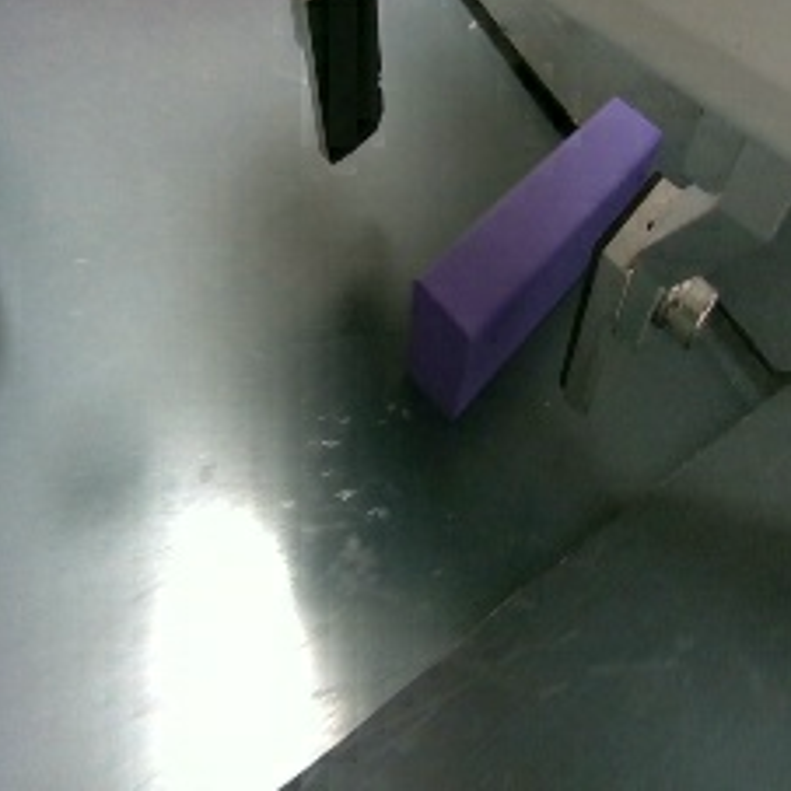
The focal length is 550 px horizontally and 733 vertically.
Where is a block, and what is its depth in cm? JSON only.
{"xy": [498, 281], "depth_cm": 14.5}
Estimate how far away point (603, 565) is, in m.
0.131
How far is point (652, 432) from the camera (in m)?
0.168
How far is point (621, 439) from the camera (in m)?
0.165
